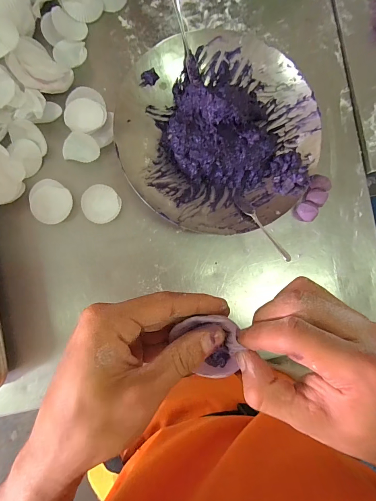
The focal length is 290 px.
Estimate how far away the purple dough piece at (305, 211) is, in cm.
49.8
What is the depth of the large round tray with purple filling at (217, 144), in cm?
46.9
